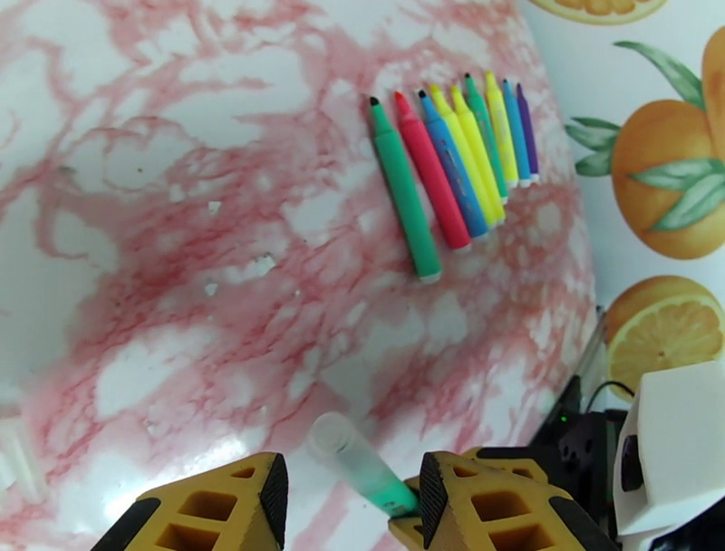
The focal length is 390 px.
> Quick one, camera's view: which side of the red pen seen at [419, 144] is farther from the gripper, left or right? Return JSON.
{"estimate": "right"}
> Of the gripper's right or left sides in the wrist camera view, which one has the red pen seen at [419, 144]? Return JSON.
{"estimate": "right"}
